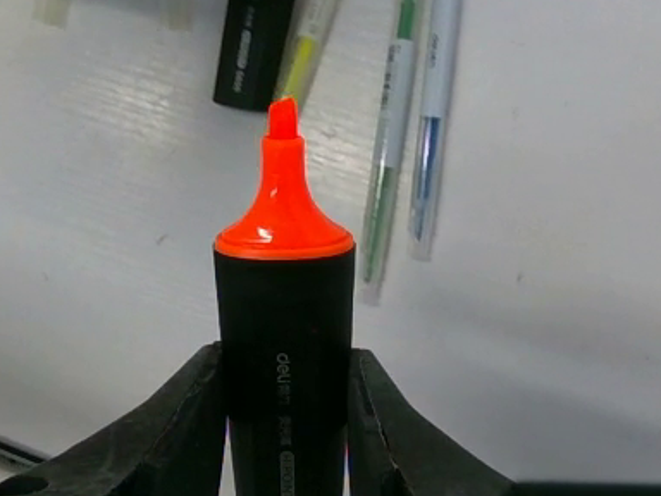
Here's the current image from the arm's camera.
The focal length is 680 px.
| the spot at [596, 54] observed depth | 0.253 meters |
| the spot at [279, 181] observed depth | 0.126 meters |
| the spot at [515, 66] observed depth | 0.258 meters |
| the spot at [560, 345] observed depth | 0.254 meters |
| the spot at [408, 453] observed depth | 0.088 meters |
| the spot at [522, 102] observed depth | 0.258 meters |
